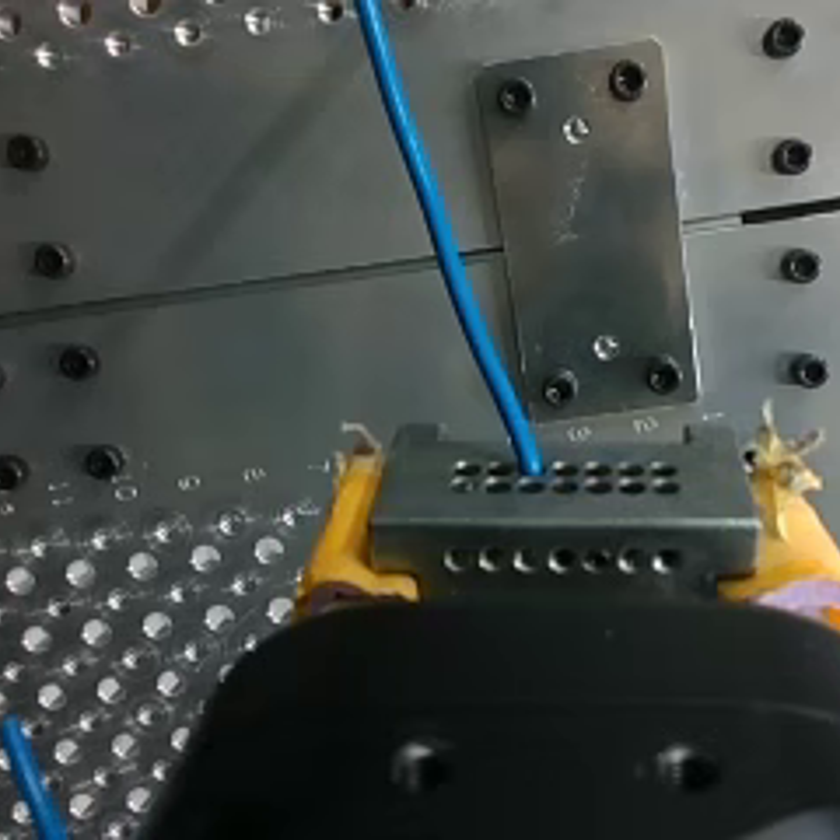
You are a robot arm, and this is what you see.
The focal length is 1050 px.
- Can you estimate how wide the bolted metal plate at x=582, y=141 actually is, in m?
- Just about 0.048 metres.
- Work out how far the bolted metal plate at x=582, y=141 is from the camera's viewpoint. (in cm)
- Estimated at 29.0 centimetres.
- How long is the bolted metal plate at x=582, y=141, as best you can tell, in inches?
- Probably 3.9 inches.
